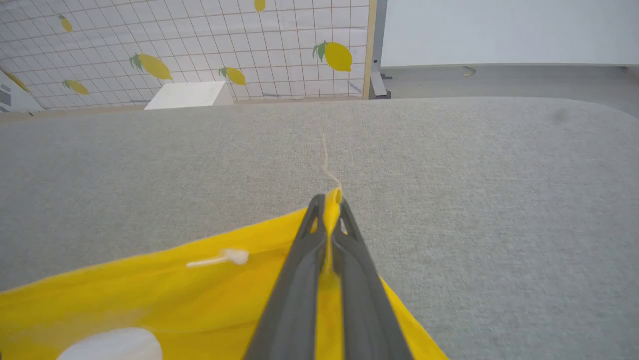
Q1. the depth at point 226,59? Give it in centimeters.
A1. 75.6 cm.

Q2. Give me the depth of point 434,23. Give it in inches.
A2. 31.6 in.

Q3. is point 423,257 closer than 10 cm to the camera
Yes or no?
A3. No.

